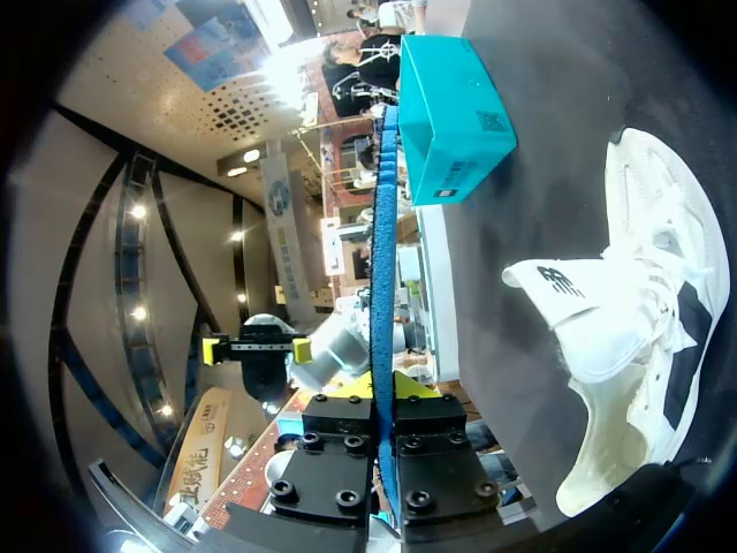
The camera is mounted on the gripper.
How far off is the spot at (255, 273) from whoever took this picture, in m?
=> The depth is 7.662 m.
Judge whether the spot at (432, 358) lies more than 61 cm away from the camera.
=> Yes
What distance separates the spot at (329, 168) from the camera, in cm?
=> Somewhere near 608.4 cm.
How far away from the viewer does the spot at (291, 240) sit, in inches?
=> Close to 288.0 in.
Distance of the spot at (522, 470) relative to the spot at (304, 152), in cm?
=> Just about 730.2 cm.
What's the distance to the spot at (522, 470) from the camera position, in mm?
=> Close to 333 mm.
